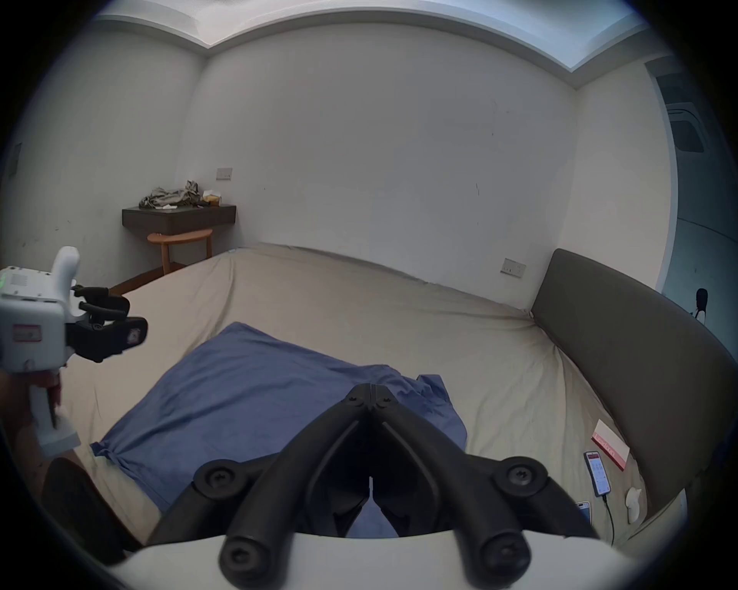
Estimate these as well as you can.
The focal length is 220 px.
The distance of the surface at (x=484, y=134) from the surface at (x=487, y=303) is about 106 cm.
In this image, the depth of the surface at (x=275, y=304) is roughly 74 cm.
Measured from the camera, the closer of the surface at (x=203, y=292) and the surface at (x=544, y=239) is the surface at (x=203, y=292).
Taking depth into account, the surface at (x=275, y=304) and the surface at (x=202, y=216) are 101 cm apart.
